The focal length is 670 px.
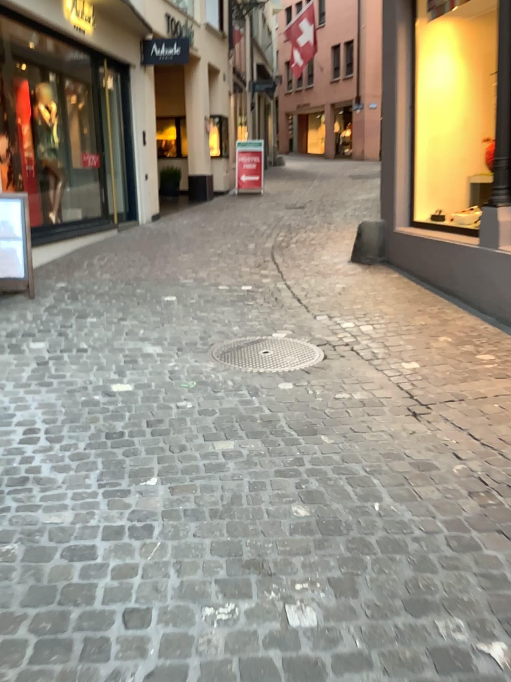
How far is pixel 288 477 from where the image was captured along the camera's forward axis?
8.57ft

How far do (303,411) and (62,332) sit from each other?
1910mm

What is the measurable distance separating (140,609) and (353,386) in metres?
2.01

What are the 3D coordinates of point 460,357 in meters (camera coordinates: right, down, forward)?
(1.23, 0.10, 4.06)

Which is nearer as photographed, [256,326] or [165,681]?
[165,681]

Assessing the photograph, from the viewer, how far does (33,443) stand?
9.37ft

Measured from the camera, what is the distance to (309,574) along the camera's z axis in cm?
202

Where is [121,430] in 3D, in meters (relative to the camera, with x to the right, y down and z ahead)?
(-0.59, 0.40, 2.99)

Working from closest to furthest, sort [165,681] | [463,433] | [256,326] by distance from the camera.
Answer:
1. [165,681]
2. [463,433]
3. [256,326]

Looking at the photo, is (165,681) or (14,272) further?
(14,272)

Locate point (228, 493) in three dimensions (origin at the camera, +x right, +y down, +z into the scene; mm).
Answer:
(-100, 556, 2485)

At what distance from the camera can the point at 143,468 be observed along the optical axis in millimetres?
2658

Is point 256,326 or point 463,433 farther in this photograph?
point 256,326

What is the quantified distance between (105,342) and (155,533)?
7.21 feet

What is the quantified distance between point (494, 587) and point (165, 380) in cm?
207

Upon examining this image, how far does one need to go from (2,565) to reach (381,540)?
1182 mm

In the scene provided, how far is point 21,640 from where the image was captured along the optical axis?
174 centimetres

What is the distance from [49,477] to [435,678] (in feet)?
5.08

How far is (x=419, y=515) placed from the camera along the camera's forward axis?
7.75 feet

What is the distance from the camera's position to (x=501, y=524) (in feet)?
7.62

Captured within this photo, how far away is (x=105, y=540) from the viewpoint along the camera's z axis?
7.11 ft

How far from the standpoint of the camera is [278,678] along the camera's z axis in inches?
64.2

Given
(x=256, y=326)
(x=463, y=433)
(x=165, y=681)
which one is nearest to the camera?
(x=165, y=681)
